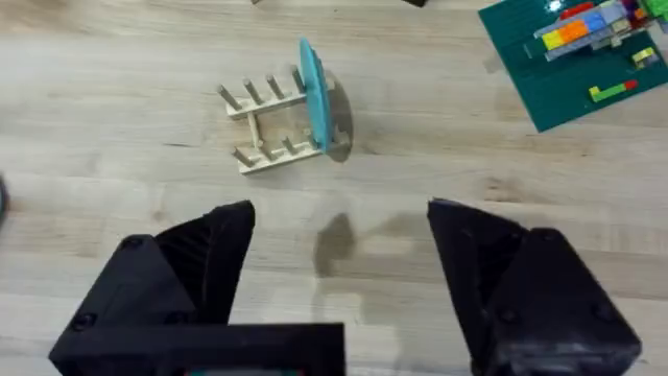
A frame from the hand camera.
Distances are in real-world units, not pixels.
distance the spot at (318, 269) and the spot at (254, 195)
4.3 inches
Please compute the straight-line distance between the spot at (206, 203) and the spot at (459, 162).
11.3 inches
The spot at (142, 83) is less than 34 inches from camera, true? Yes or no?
yes
